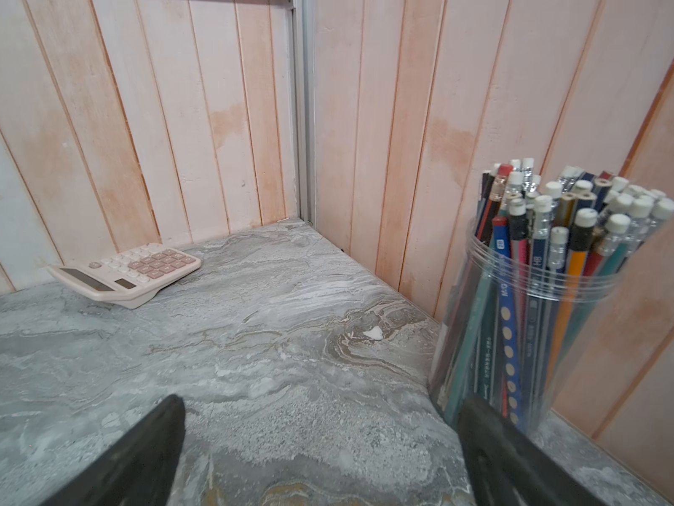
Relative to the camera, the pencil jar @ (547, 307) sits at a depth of 16.3 cm.
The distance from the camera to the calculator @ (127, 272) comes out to 39.9 cm.
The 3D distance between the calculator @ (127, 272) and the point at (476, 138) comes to 47.5 cm.
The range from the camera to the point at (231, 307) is 36.9 cm.
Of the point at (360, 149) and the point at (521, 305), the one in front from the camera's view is the point at (521, 305).
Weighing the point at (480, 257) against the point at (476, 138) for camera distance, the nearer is the point at (480, 257).
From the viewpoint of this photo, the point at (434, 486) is 20.4 cm away.
